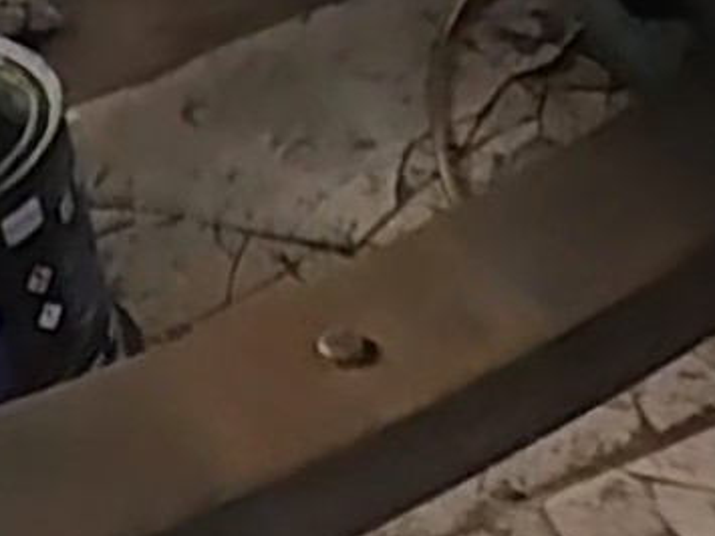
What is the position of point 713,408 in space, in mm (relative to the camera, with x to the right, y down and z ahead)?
(169, 67, 749)

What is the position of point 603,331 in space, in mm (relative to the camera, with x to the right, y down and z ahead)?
(71, 19, 456)

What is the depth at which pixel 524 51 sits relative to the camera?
3.100ft

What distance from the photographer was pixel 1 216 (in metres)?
0.663

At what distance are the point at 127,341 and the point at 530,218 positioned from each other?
0.365m

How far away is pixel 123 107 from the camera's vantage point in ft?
3.012

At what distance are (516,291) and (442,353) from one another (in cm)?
3.2

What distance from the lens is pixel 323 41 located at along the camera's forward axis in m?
0.958

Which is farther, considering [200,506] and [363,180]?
[363,180]

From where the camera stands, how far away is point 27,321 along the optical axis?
2.278 ft

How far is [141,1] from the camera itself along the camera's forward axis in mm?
1008

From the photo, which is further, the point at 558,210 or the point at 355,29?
the point at 355,29

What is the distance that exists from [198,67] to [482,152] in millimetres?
186

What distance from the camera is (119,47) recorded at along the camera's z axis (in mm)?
996

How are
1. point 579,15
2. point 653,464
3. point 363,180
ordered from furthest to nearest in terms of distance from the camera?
1. point 579,15
2. point 363,180
3. point 653,464

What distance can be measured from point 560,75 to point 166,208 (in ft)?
0.823

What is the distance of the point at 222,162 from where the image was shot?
35.03 inches

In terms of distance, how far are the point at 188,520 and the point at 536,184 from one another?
0.158 meters

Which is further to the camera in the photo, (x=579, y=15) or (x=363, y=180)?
(x=579, y=15)

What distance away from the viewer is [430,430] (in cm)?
43.0

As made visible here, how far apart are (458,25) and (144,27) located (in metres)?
0.205

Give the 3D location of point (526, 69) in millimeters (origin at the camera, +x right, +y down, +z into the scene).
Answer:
(100, -118, 936)

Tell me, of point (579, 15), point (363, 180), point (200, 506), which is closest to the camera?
point (200, 506)
